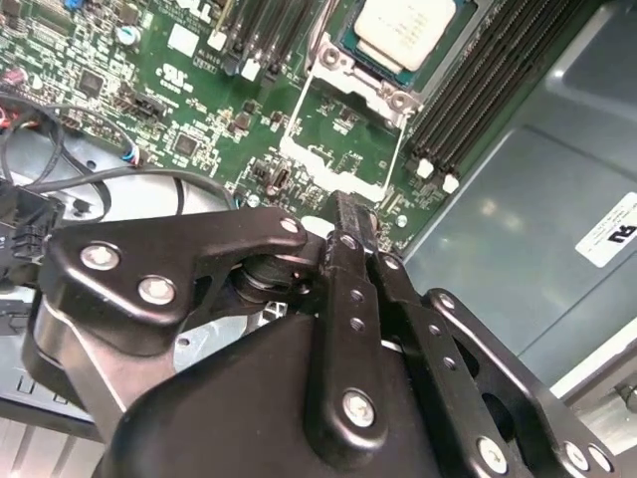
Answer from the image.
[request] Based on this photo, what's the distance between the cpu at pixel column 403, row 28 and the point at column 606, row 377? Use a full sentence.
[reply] Measured in 3D, the distance from the cpu at pixel column 403, row 28 to the point at column 606, row 377 is 185 millimetres.
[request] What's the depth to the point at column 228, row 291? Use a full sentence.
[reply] From where the picture was taken, the point at column 228, row 291 is about 109 millimetres away.
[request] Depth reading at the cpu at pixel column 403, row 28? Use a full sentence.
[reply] The camera is separated from the cpu at pixel column 403, row 28 by 209 millimetres.
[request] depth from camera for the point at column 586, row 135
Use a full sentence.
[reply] Along the camera's viewing axis, the point at column 586, row 135 is 190 millimetres out.
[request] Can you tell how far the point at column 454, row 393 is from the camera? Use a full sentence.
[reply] The camera is separated from the point at column 454, row 393 by 76 millimetres.
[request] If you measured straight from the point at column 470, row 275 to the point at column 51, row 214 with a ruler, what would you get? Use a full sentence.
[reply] The point at column 51, row 214 lies at a distance from the point at column 470, row 275 of about 226 millimetres.
